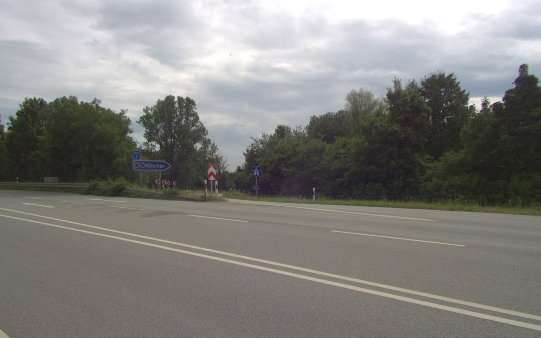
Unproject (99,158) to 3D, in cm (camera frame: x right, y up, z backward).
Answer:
(-1437, 82, -3058)

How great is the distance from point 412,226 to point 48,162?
37658 millimetres

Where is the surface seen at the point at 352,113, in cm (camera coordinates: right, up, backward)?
(1034, 688, -4743)

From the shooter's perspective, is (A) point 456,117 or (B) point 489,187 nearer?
(B) point 489,187

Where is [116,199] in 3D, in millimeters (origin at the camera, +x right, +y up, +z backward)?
(-9741, -1850, -22981)

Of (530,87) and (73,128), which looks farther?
(73,128)

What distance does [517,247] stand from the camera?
730 cm

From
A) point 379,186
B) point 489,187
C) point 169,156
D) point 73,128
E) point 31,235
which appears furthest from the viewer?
point 169,156

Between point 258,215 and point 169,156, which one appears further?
point 169,156

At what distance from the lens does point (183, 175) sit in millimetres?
63334

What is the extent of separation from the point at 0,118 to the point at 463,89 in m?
54.0

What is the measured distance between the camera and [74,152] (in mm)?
32120

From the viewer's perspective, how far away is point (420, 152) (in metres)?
30.6

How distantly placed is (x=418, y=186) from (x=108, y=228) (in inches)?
917

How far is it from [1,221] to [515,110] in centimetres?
2644

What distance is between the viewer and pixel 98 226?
10.4 m

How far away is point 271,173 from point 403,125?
14004 mm

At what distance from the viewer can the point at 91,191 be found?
26883mm

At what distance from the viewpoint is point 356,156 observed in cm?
3176

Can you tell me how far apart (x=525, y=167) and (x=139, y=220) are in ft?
71.0

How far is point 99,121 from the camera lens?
99.9 feet

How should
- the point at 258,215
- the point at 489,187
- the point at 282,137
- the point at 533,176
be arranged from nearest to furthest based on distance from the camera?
1. the point at 258,215
2. the point at 533,176
3. the point at 489,187
4. the point at 282,137

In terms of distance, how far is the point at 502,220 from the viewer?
1133 centimetres
